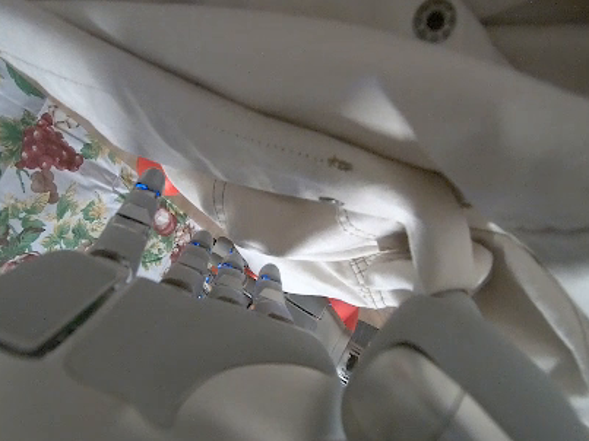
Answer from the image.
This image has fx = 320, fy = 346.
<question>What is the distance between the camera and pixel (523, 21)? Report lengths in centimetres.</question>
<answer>9.1</answer>
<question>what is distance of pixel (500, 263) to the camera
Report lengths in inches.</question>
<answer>5.9</answer>
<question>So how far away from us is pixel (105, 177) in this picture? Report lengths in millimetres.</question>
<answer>557</answer>
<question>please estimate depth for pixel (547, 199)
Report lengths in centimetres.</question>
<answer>7.4</answer>
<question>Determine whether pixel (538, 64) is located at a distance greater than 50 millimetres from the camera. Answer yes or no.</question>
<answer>yes</answer>
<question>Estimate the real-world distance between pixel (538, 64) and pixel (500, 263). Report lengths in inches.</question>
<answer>3.4</answer>
